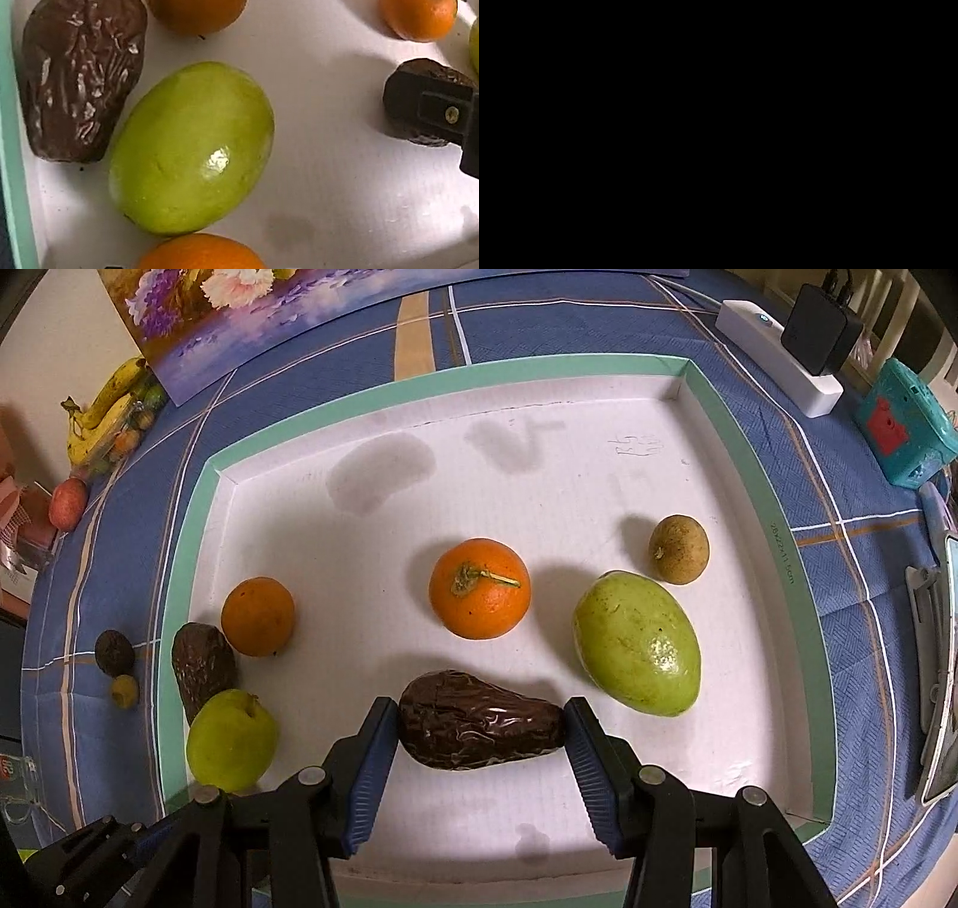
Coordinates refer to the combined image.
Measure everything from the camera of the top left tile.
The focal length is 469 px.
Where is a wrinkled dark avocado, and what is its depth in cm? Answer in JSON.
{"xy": [82, 67], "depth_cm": 12.1}
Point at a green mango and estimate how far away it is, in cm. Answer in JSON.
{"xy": [189, 149], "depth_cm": 11.4}
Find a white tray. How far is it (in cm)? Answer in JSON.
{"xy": [5, 79], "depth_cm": 11.6}
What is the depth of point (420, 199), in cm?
17.2
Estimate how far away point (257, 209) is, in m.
0.153
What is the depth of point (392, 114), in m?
0.158
